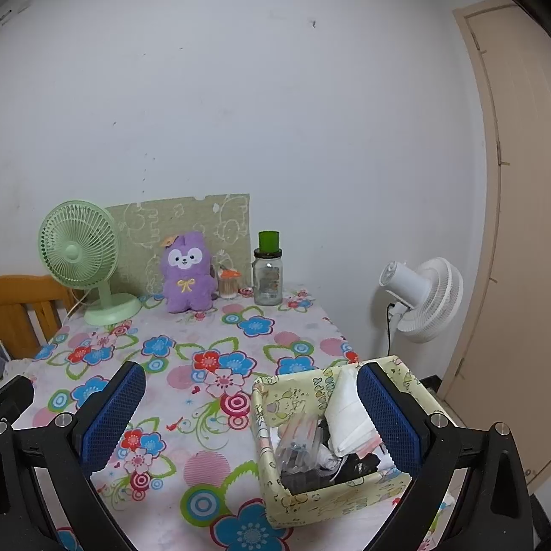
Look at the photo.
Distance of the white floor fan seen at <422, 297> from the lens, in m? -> 0.670 metres.
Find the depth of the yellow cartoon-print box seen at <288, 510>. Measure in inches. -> 5.6 inches.
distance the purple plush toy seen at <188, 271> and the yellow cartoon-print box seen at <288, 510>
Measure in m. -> 0.576 metres.
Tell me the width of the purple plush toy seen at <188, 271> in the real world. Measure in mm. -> 126 millimetres.
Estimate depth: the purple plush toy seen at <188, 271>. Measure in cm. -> 64.5 centimetres.
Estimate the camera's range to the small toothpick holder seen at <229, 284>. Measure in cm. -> 70.8 centimetres.
